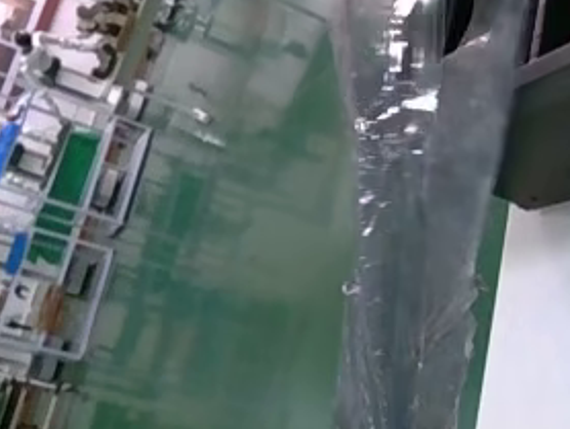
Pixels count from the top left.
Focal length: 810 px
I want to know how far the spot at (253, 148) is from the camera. 426.1 cm
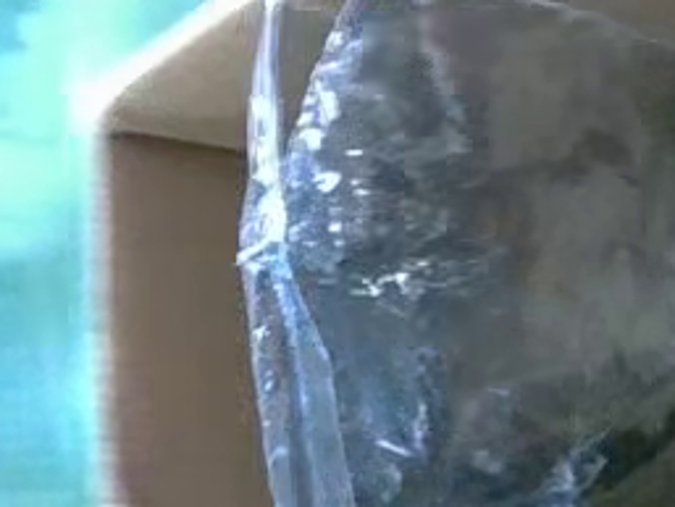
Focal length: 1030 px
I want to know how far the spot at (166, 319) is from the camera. 26.8 cm
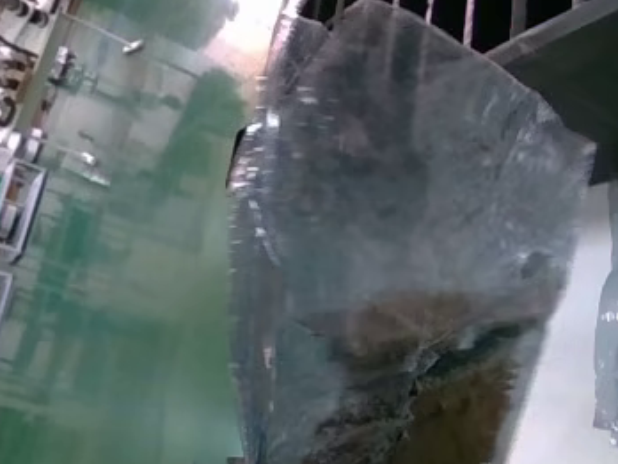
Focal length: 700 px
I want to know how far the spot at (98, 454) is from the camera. 321.2 cm
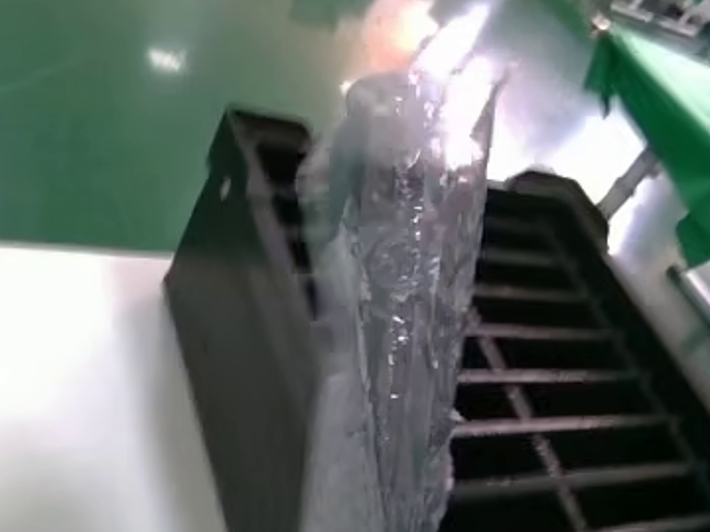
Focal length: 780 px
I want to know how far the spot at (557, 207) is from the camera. 64.6 cm
